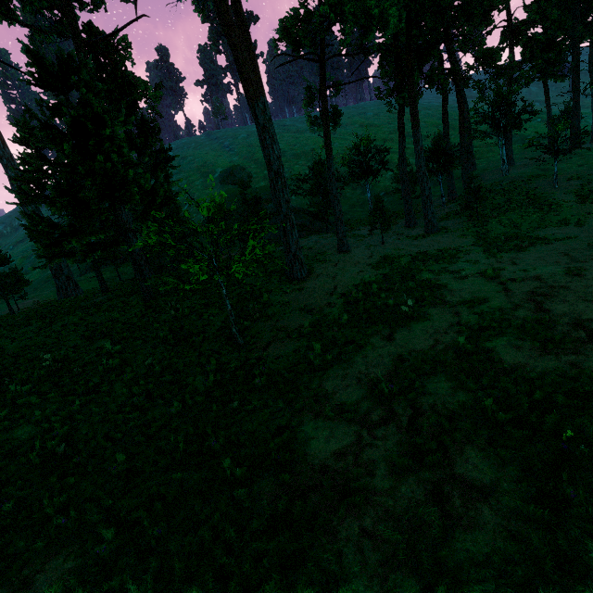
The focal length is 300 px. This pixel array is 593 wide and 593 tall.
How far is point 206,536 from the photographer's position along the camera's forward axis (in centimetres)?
462

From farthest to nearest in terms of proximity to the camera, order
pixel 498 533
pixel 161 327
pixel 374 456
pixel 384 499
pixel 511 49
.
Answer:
pixel 511 49 → pixel 161 327 → pixel 374 456 → pixel 384 499 → pixel 498 533

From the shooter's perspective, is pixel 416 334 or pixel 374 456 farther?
pixel 416 334

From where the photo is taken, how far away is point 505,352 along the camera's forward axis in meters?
7.04

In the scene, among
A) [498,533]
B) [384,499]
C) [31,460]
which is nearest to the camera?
[498,533]

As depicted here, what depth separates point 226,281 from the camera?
55.5ft

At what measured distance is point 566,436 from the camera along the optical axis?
15.1 feet

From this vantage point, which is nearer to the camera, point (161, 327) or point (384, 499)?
point (384, 499)

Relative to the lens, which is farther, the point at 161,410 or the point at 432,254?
the point at 432,254

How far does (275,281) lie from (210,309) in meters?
4.16

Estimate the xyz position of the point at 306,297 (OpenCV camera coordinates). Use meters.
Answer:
(0.46, 0.07, 13.94)

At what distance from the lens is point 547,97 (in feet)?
117

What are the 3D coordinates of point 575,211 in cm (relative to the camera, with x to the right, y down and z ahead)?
(1954, -593, 2073)

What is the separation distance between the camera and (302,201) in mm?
45594

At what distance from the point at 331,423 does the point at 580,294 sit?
27.3 feet

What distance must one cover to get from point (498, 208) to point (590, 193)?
20.0 feet

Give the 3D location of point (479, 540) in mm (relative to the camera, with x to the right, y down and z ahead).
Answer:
(2264, 3020, 3668)

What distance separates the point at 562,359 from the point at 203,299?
1303 centimetres

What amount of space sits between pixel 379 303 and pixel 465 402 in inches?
245

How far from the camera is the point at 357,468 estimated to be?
17.0 feet

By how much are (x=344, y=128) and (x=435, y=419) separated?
7914cm

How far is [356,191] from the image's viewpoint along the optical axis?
4591 centimetres

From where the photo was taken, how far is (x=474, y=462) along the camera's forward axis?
4625mm
